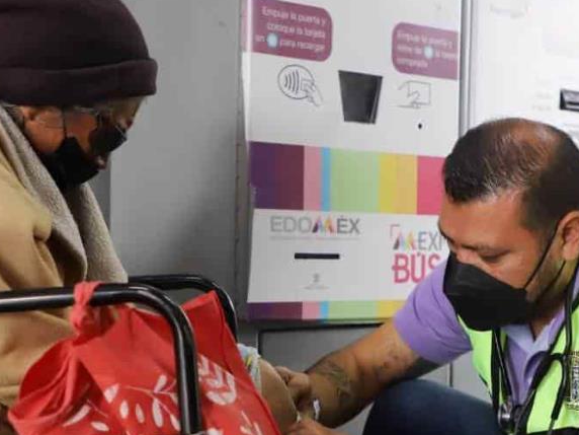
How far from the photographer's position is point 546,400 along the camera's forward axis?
1514mm

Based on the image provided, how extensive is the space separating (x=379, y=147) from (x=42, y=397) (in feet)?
4.14

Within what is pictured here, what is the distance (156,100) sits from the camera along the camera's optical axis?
2.22 metres

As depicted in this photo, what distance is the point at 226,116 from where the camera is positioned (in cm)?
203

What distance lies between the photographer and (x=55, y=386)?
1.03m

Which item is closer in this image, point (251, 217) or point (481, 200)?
point (481, 200)

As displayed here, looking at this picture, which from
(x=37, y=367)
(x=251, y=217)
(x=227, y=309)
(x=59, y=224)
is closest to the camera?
(x=37, y=367)

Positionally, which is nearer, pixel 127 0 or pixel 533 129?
pixel 533 129

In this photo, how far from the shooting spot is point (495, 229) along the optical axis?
1401mm

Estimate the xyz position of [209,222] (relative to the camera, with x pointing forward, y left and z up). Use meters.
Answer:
(2.06, 0.16, -0.01)

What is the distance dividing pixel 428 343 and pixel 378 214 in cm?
49

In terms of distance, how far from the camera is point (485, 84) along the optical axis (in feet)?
7.74

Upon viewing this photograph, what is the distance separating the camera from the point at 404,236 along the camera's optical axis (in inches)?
87.4

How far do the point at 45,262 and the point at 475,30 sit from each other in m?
1.46

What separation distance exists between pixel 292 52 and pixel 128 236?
554 mm

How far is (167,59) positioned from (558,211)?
1.03 m

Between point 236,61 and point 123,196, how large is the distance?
0.46 metres

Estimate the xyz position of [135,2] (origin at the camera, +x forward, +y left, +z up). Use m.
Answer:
(2.29, 0.34, 0.46)

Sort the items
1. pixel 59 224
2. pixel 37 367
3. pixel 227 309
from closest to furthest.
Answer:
pixel 37 367 → pixel 59 224 → pixel 227 309

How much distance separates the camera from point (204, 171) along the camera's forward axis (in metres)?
2.07

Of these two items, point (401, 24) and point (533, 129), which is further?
point (401, 24)

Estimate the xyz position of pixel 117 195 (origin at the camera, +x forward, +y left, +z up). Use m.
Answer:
(2.31, 0.38, 0.05)

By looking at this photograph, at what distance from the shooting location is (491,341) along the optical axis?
1594 mm
